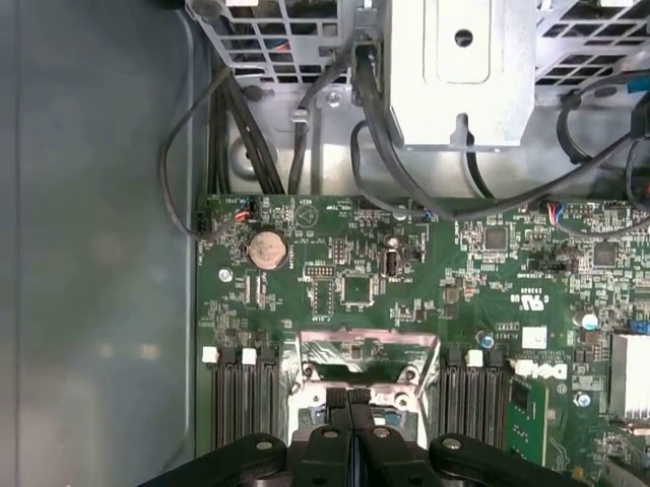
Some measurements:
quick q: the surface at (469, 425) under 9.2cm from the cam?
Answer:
No
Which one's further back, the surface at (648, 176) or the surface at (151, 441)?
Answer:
surface at (648, 176)
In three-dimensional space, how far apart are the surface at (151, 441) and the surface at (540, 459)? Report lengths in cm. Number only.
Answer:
17.8
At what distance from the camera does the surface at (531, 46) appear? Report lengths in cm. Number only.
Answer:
13.3
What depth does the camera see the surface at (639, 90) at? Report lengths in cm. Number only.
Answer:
20.6
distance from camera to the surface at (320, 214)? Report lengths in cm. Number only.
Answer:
21.9
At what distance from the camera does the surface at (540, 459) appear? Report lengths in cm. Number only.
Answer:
18.5
